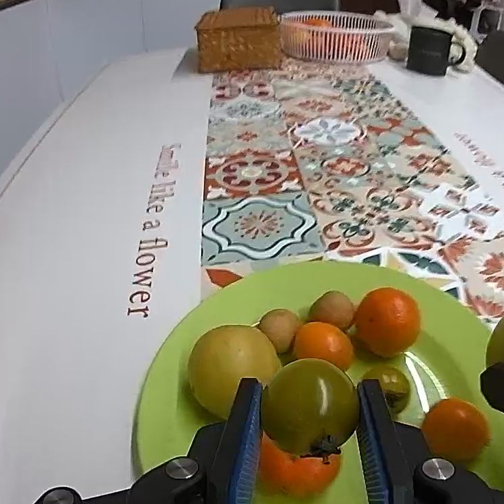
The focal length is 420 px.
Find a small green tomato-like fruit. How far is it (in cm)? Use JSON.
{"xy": [311, 405], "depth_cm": 10.7}
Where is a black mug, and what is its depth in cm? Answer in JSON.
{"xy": [429, 49], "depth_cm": 68.0}
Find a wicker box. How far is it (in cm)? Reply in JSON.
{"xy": [240, 39], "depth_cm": 64.0}
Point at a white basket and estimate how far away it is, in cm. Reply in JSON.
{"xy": [338, 36], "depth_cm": 69.5}
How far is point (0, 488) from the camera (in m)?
0.174
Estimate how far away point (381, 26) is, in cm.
78.4
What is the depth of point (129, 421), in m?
0.217
